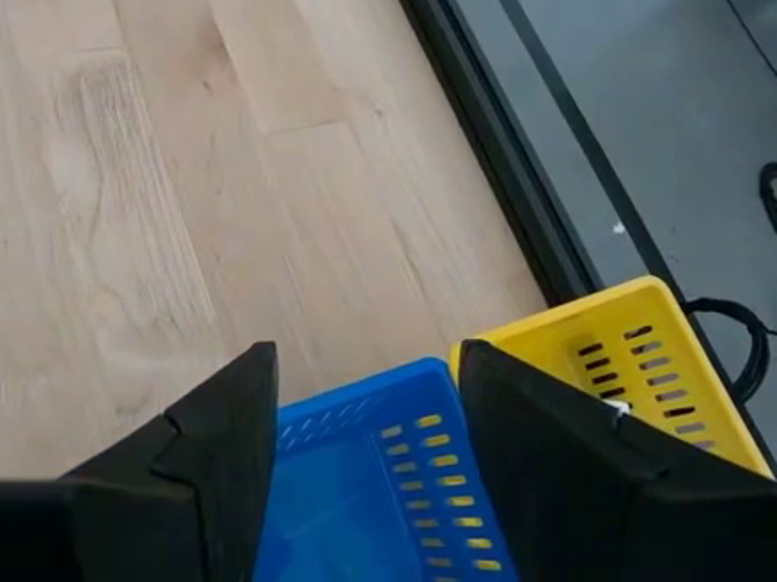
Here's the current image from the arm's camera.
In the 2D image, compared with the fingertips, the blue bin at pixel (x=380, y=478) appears lower.
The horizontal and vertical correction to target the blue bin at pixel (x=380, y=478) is 0.02 m right and 0.10 m down.
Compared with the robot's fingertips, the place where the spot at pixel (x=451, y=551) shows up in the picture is lower.
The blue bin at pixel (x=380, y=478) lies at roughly 0.22 m from the camera.
